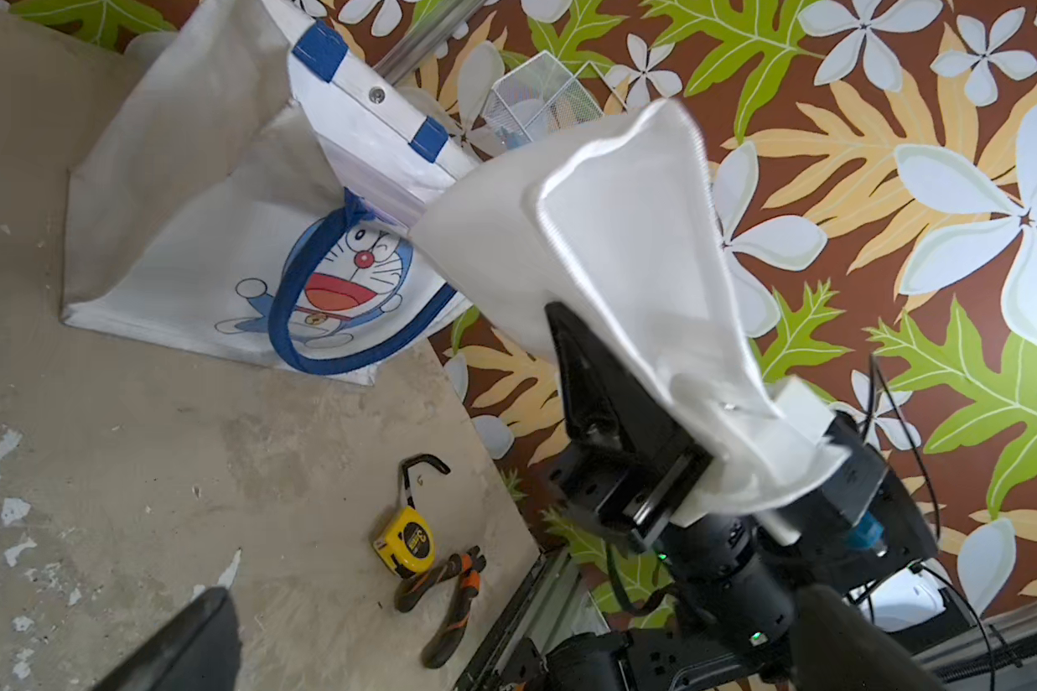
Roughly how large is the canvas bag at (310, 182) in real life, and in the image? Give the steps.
Real size ≈ 28.0 cm
Edge pixels: (189, 350), (384, 81)
Apparent size = √((384 − 189)² + (350 − 81)²) = 332 px
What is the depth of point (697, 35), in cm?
74.8
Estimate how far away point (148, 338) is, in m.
0.45
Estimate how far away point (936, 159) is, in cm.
65.1
